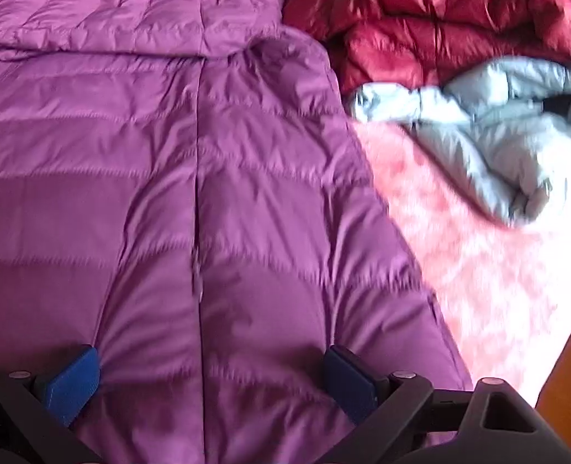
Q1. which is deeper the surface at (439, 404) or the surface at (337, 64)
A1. The surface at (337, 64)

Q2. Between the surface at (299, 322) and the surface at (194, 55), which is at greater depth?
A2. The surface at (194, 55)

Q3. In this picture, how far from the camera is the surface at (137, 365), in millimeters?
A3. 129 millimetres

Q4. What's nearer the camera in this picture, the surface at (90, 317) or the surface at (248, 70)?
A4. The surface at (90, 317)

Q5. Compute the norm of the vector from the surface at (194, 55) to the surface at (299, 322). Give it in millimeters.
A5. 220 millimetres

